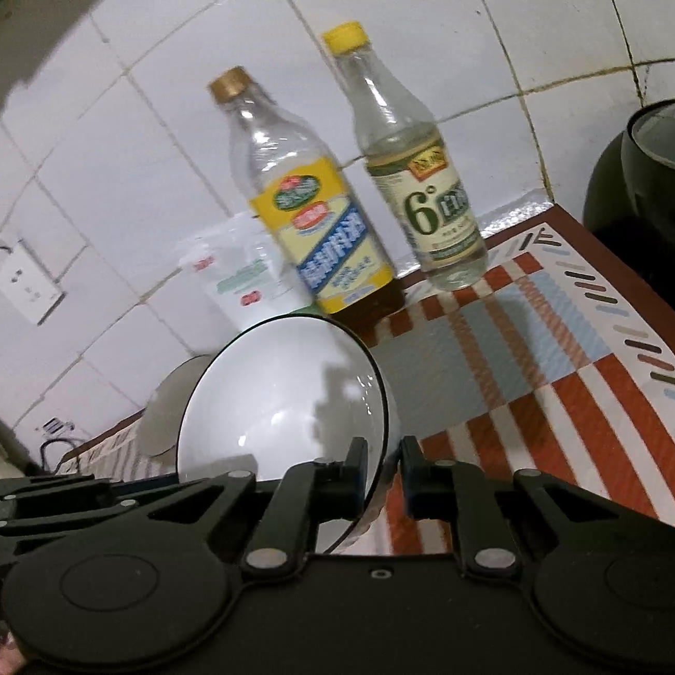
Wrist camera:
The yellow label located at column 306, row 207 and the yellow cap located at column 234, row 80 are 12.2cm apart.
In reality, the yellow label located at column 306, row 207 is 6.7cm wide.
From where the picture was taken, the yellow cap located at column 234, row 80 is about 22.0cm away.
